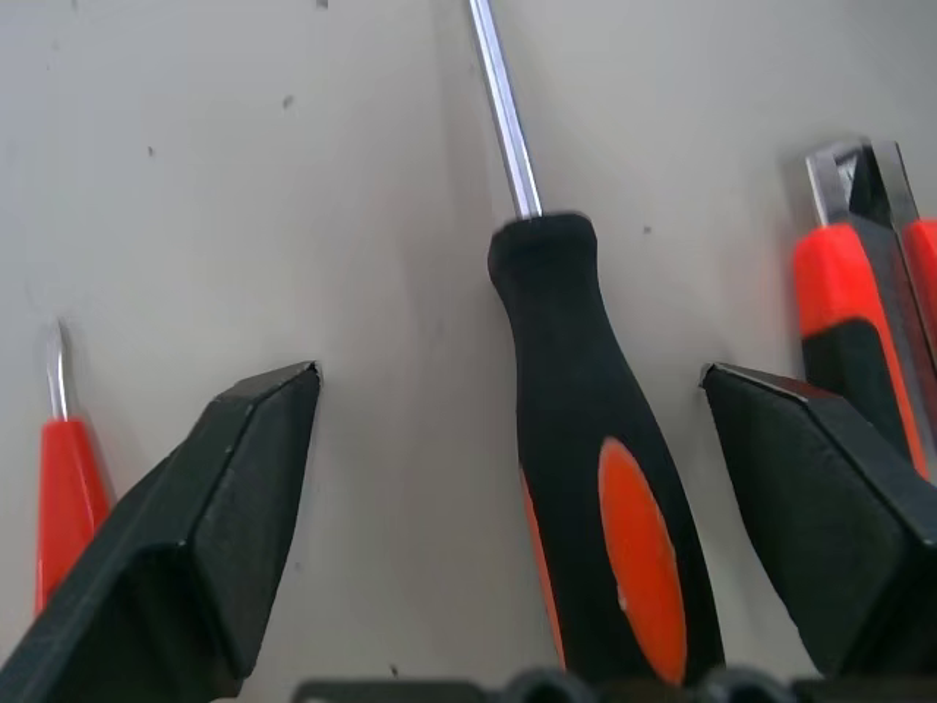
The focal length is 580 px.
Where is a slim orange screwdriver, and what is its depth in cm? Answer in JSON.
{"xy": [63, 485], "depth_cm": 9.9}
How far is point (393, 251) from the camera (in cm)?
11.0
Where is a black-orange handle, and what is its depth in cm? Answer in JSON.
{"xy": [600, 485], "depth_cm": 8.2}
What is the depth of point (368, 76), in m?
0.118
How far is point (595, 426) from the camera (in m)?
0.085
